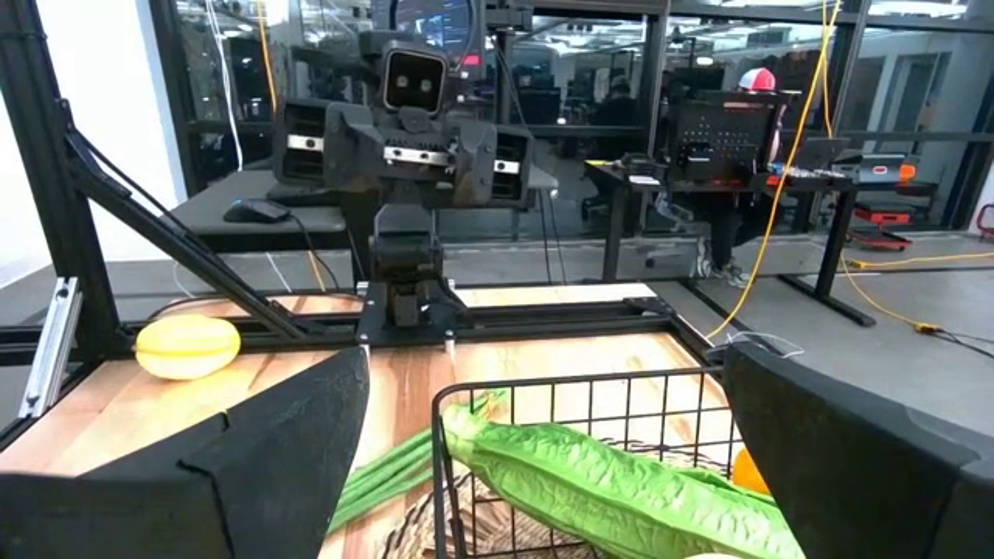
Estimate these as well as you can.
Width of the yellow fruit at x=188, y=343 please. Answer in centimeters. Just about 7.0 centimetres.
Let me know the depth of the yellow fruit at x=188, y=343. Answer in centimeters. Somewhere near 53.8 centimetres.
